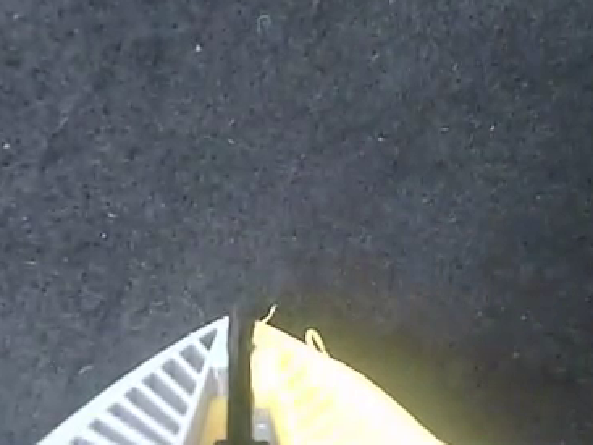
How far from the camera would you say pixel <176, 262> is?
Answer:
Roughly 0.14 m.
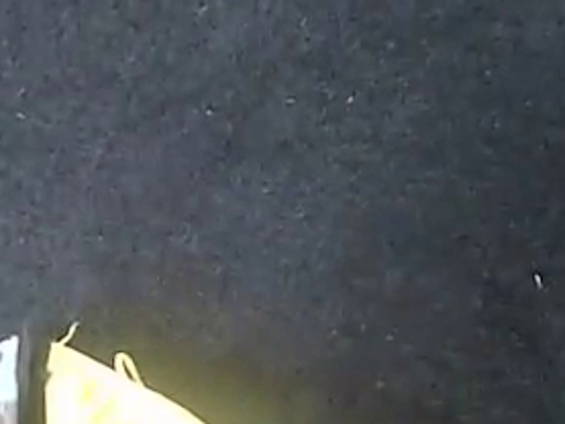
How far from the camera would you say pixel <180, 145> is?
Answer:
Roughly 0.14 m.
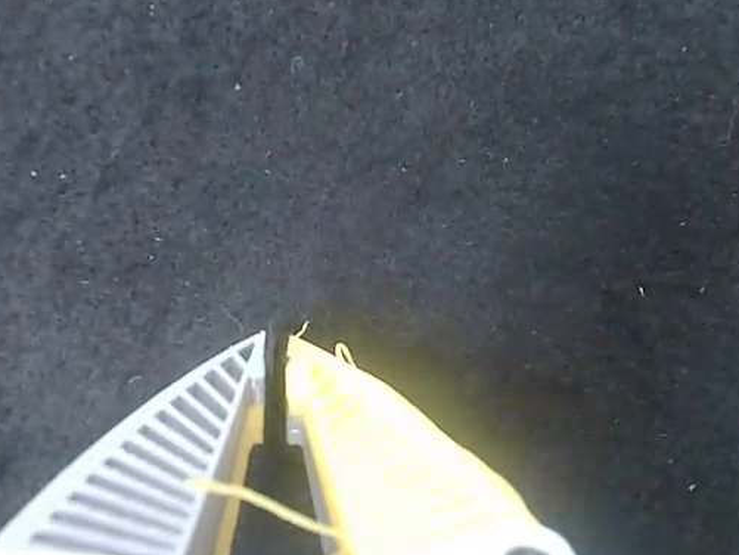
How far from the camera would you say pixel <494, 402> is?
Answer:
Roughly 0.14 m.
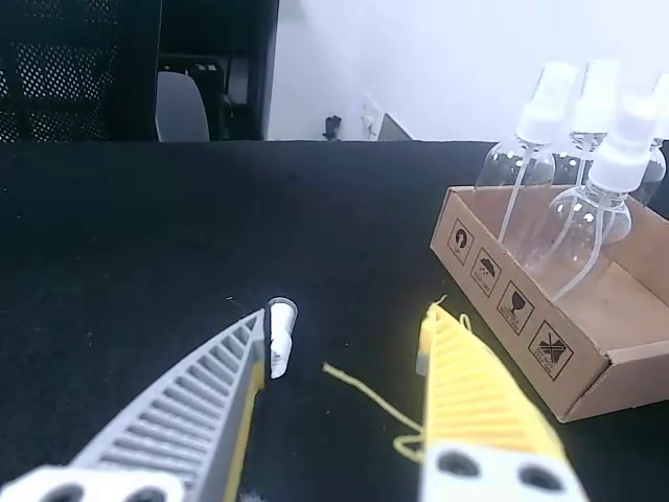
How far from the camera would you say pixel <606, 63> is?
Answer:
Roughly 0.27 m.
